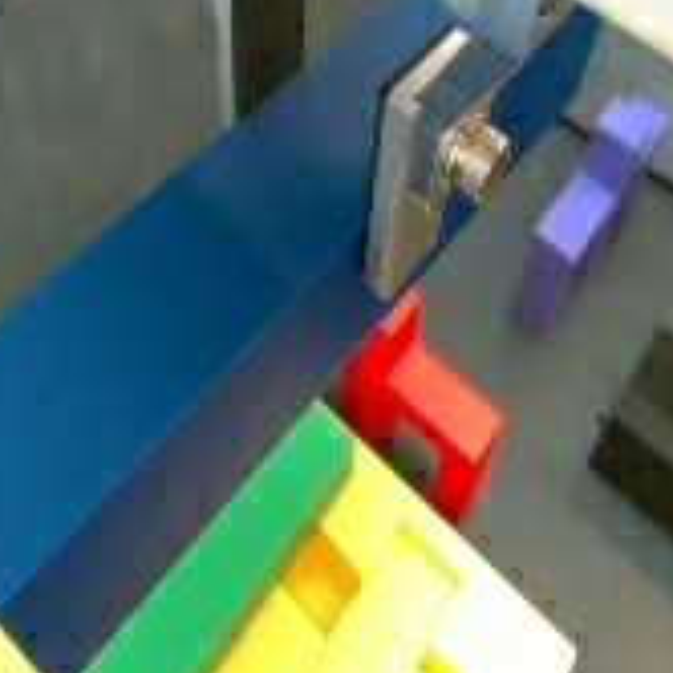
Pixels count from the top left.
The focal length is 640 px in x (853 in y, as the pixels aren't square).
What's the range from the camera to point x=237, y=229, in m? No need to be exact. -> 0.14m
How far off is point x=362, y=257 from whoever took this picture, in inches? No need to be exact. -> 6in
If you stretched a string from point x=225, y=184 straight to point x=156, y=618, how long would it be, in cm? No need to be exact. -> 20cm
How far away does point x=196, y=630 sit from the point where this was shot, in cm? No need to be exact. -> 29cm
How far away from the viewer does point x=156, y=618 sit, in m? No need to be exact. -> 0.29m
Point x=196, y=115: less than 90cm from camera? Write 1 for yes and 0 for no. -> 1
